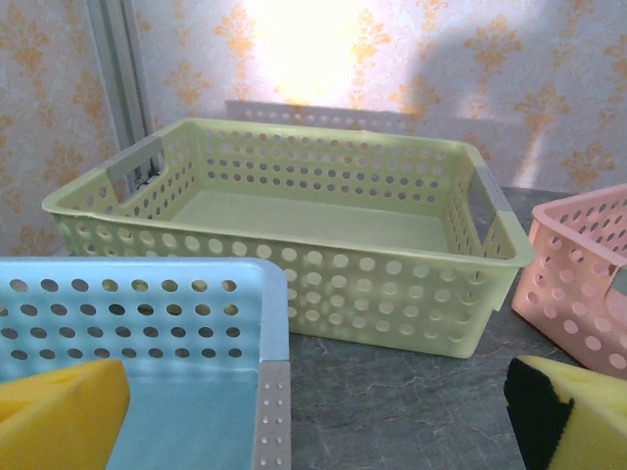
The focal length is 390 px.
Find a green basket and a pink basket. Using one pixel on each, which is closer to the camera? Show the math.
Green basket: at (362, 214), depth ≈ 40.2 cm
Pink basket: at (571, 294), depth ≈ 23.7 cm
Compare the depths: 23.7 < 40.2
Answer: pink basket
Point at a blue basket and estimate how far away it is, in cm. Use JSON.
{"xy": [194, 327], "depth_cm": 20.7}
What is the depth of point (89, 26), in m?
0.425
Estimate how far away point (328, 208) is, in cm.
41.3
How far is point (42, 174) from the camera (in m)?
0.385
